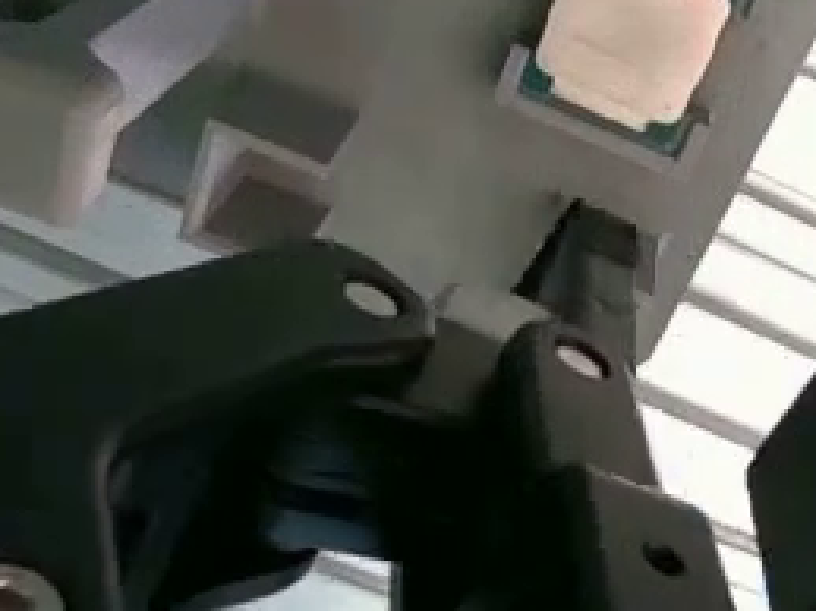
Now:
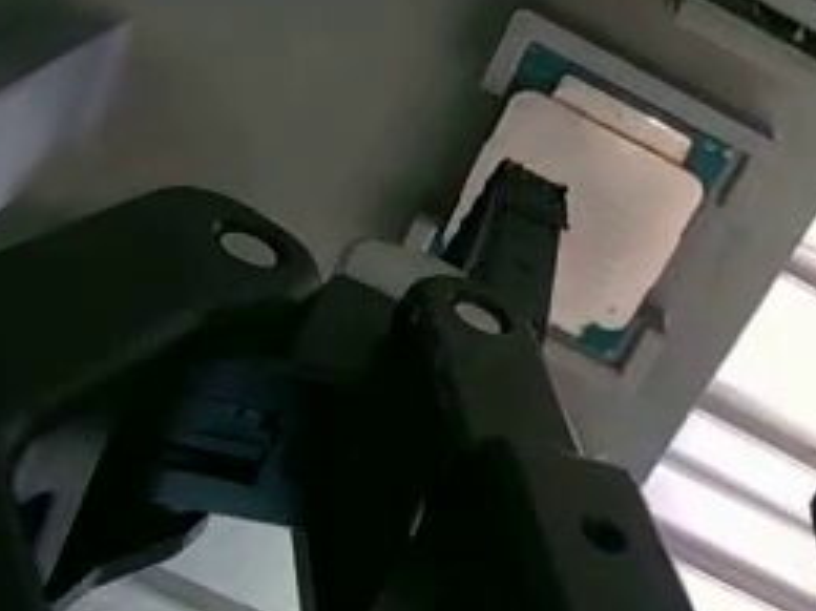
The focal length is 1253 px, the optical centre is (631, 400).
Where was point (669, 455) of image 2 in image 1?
[718, 235]
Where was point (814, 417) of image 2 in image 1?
out of view
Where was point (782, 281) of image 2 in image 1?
[798, 83]
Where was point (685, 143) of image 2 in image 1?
out of view
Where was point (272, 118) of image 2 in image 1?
out of view
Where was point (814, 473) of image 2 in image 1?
out of view
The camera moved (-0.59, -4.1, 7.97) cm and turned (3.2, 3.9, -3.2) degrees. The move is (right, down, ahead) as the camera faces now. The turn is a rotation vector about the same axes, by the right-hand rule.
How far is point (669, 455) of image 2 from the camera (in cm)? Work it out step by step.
Match in image 1: (718, 235)
Lens distortion: small
With the camera's turn undone = (718, 235) rotated by (-3.2, -3.9, 3.2) degrees = (639, 309)
Disparity in y = 309 − 455 = -146 px
Pixels from centre = 309 − 400 = -91 px
Depth = (focal length × move down − pixels from centre × move ahead) ÷ disparity = (1253 × (-4.1) − (-91) × 7.97) ÷ (-146) = (-5137.3 − (-725.27)) ÷ (-146) = -4412.03 ÷ (-146) = 30.2 cm
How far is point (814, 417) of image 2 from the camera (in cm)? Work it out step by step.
Match in image 1: out of view, so can't triangulate
Estimated depth ≈ 29.7 cm
